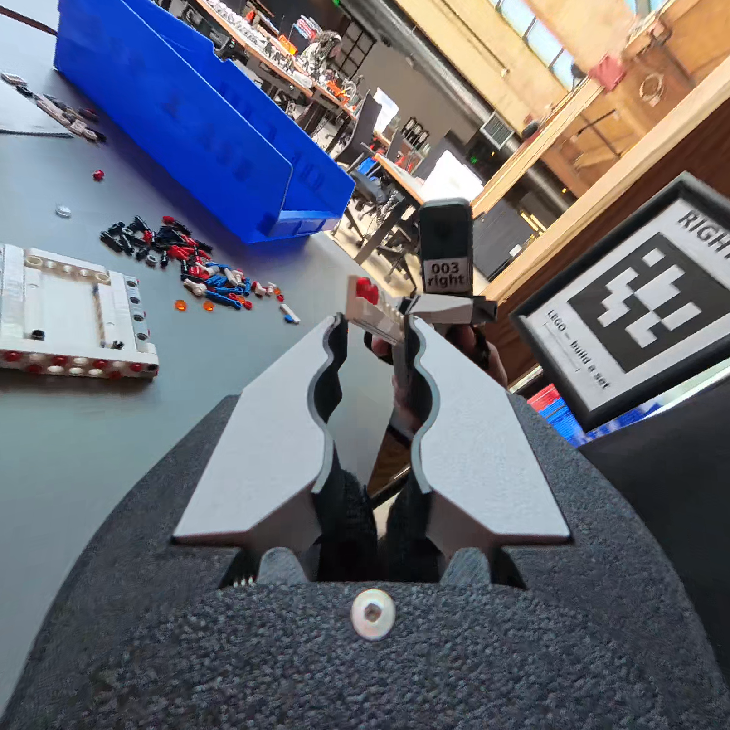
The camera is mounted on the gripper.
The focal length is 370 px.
What's the distance between pixel (668, 279) and pixel (99, 555)?
(A) 167.7 cm
(B) 269.5 cm
(C) 65.0 cm
(D) 104.4 cm
C
What's the distance between pixel (717, 423) and pixel (56, 567)?
(A) 37.2 cm
(B) 18.5 cm
A
What's the distance between pixel (227, 112) and pixel (2, 492)?
(A) 35.4 cm
(B) 51.0 cm
A
what depth is pixel (717, 423) at
(A) 89.2 cm
(B) 24.2 cm
(C) 46.4 cm
B
Let me know the depth of pixel (2, 492).
(A) 6.0 cm
(B) 14.6 cm
(C) 22.8 cm
(D) 9.4 cm
B
Is the distance from the camera to pixel (99, 555) greater than the distance to pixel (56, 567)?
(A) No
(B) Yes
A
